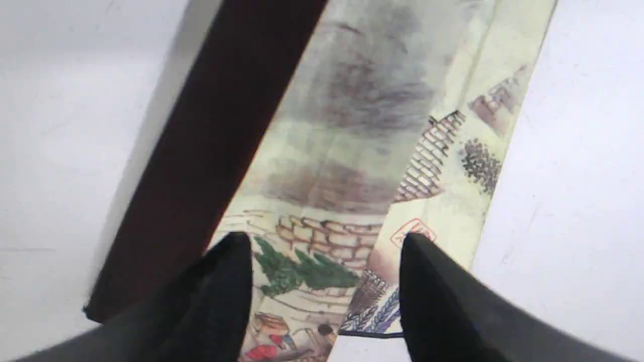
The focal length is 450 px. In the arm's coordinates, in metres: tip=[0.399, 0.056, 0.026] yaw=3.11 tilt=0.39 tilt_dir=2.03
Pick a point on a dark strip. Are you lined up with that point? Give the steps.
Dark strip: at (260, 31)
Where the gripper would land: (318, 232)
Error right in the picture: about -0.012 m
Error up in the picture: about 0.054 m
Picture right, in the arm's axes = (cos(yaw), sin(yaw)) = (cos(3.11), sin(3.11)) = (-1.000, 0.032)
Picture up, in the arm's axes = (-sin(yaw), cos(yaw)) = (-0.032, -1.000)
Move = error right * picture right + error up * picture up = -0.012 * (-1.000, 0.032) + 0.054 * (-0.032, -1.000) = (0.010, -0.054) m
Target = tip + move = (0.399, 0.056) + (0.010, -0.054) = (0.409, 0.002) m
Length of the move = sqrt(0.010^2 + (-0.054)^2) = 0.055 m
Lined up (within 0.02 m)? 0.055 >= 0.02, so no
